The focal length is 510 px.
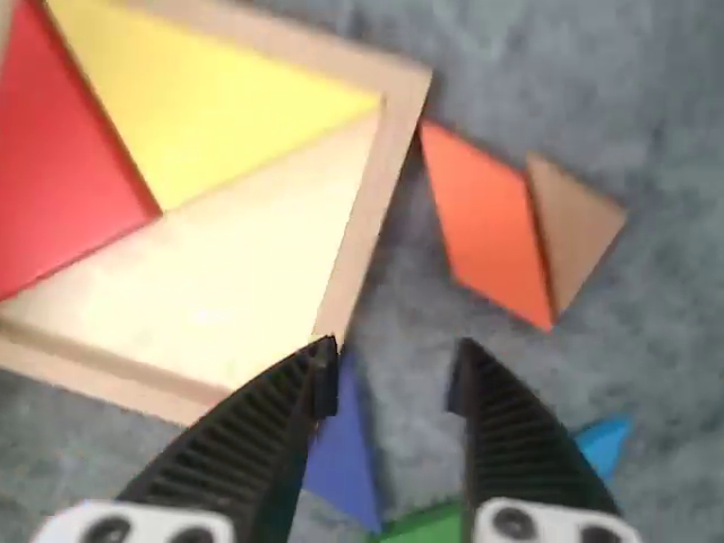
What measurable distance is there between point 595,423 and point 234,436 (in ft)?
0.439

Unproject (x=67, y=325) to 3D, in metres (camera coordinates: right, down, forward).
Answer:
(-0.093, 0.019, 0.167)

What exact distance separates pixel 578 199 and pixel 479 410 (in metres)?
0.080

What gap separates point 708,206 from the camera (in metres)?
0.157

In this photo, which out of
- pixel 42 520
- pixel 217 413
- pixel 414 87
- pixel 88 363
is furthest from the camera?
pixel 42 520

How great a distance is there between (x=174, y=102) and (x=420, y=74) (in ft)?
0.224

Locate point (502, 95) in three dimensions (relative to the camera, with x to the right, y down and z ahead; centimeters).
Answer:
(4.3, -5.0, 15.1)

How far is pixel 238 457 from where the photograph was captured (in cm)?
8.7

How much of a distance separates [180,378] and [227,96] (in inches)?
3.55

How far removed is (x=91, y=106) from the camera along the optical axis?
0.146 metres

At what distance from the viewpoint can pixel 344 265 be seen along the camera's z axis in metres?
0.152

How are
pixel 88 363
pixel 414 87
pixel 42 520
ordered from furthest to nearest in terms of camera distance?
pixel 42 520 → pixel 88 363 → pixel 414 87

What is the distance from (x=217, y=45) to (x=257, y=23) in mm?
12

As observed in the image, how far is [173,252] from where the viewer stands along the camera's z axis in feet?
0.526

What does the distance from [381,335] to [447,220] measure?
0.044m

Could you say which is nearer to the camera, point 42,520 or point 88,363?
point 88,363

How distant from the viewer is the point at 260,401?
102 mm

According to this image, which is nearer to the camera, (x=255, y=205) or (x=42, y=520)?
(x=255, y=205)

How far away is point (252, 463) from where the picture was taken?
87mm

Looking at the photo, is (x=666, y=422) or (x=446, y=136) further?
(x=666, y=422)

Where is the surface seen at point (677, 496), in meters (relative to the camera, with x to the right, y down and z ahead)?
(0.113, 0.081, 0.181)

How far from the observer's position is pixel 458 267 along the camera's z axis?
15.6 cm

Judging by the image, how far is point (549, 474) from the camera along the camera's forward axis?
0.085 meters
